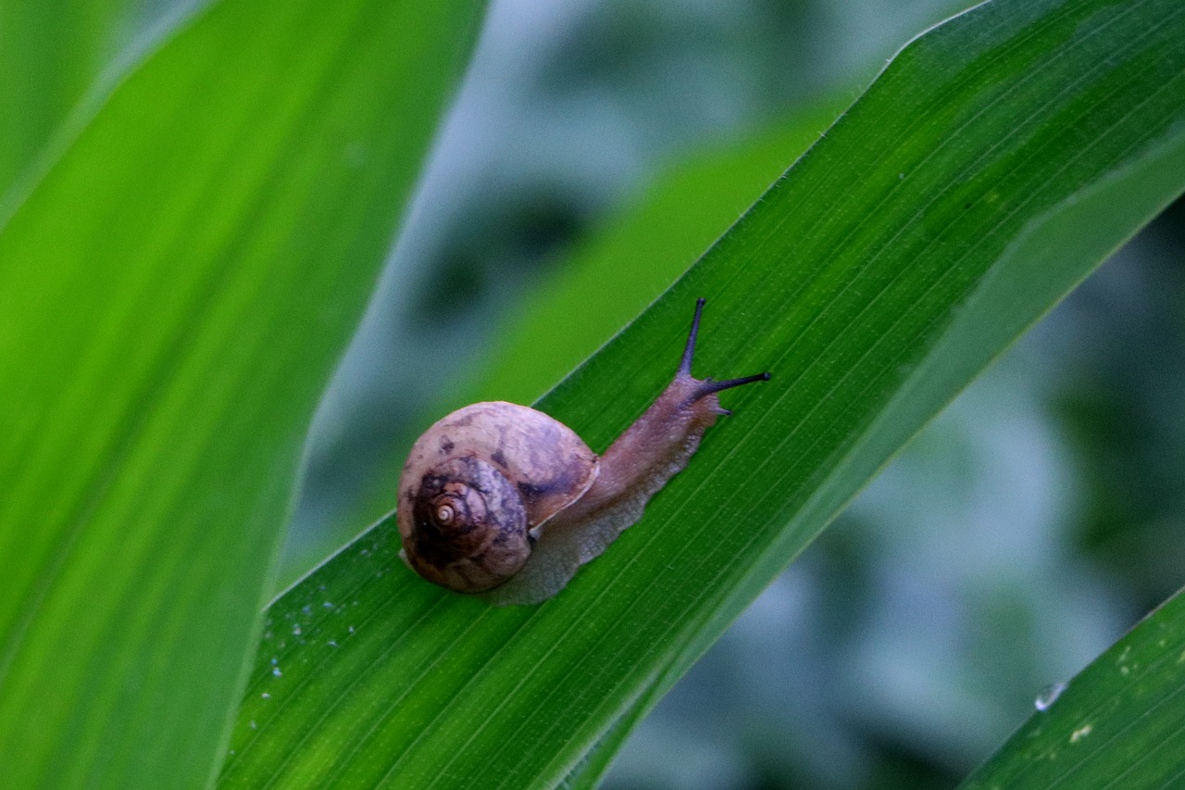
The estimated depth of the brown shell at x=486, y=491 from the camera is 0.13 m.
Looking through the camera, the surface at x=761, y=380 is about 0.11 m away.
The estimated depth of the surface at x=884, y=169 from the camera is 0.10 m.
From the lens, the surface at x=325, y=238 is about 0.09 m away.
